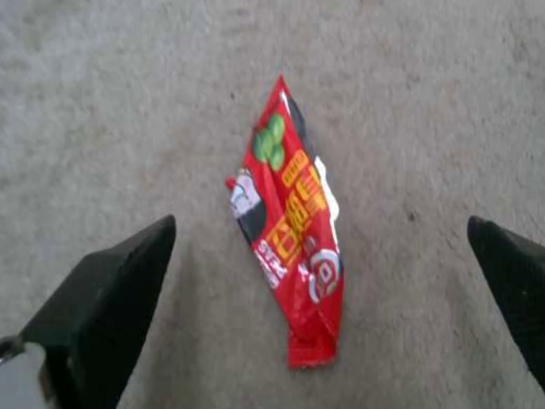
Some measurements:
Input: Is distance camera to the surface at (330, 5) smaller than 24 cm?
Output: yes
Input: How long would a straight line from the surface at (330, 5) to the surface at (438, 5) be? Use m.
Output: 0.060
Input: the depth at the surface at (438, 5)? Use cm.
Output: 18.2
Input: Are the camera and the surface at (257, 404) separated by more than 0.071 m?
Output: yes
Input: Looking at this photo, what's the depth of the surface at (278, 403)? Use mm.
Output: 120
